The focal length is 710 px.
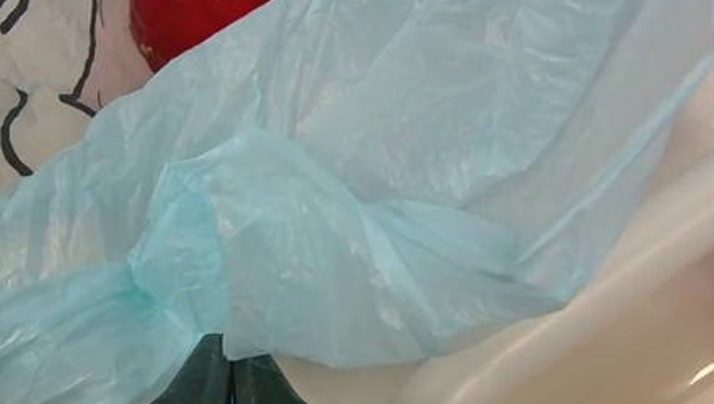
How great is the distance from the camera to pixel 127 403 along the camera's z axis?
0.448 ft

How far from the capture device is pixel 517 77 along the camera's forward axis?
0.507 ft

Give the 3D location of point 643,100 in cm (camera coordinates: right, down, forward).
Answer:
(5.4, -1.9, 14.7)

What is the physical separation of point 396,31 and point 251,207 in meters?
0.056

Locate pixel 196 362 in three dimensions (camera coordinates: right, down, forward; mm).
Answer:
(-28, 28, 119)

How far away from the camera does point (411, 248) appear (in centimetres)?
13.5

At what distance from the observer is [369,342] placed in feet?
0.440

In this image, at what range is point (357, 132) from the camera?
6.13 inches

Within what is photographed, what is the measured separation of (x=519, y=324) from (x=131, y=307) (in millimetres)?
77

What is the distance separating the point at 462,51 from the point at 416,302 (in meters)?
0.058

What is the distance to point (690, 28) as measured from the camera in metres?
0.147

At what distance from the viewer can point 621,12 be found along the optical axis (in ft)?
0.502

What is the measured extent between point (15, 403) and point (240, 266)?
5.7 centimetres

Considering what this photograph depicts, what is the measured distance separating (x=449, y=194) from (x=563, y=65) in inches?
1.36

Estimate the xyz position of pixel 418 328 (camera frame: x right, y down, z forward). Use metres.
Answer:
(0.011, 0.024, 0.134)

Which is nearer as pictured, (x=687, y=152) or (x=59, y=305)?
(x=59, y=305)

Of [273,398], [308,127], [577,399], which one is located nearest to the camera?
[273,398]

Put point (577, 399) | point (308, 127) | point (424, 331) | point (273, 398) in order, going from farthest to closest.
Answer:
1. point (577, 399)
2. point (308, 127)
3. point (424, 331)
4. point (273, 398)

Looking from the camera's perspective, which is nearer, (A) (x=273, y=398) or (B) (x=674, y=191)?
(A) (x=273, y=398)

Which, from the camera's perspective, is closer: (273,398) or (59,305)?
(273,398)

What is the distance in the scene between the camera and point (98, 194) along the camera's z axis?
0.521 ft

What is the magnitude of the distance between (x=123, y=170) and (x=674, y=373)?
199 millimetres

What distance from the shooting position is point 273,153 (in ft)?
0.462
